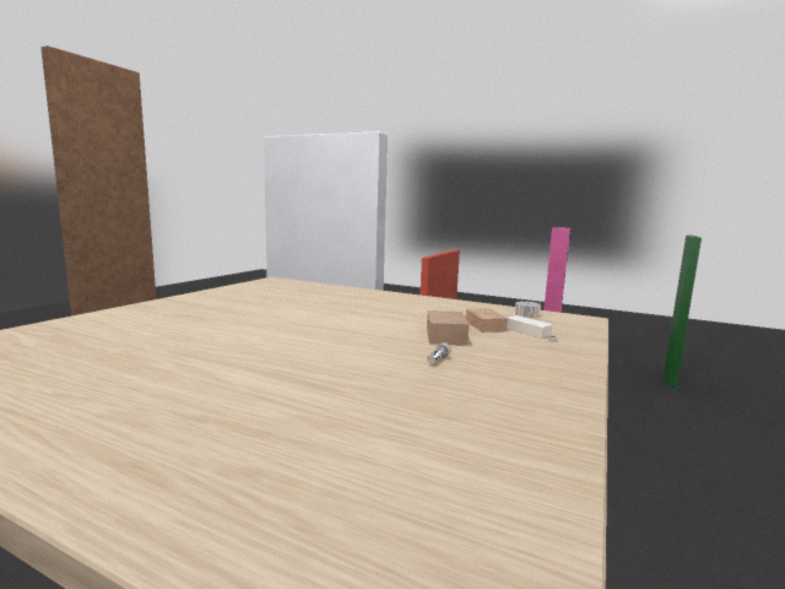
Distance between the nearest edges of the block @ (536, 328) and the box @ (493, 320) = 0.007m
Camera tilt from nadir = 79 deg
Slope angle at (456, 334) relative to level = 90 deg
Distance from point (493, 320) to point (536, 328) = 0.066m
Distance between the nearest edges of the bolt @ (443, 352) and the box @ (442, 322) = 0.045m
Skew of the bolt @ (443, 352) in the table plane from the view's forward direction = 29 deg
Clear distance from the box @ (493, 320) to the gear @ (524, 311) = 0.076m
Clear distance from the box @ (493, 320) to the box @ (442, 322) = 0.030m
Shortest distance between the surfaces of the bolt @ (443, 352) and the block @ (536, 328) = 0.182m
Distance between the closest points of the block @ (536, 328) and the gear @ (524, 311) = 0.072m
